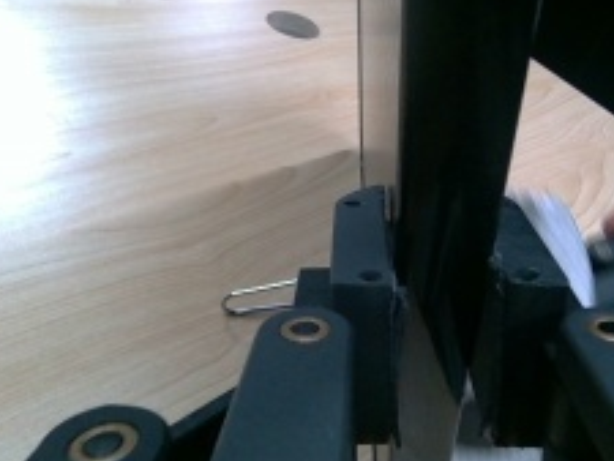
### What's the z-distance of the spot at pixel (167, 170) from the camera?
354 mm.

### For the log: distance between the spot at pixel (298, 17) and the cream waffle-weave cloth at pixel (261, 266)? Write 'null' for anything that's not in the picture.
null

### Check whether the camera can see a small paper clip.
Yes.

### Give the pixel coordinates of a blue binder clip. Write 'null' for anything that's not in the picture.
null

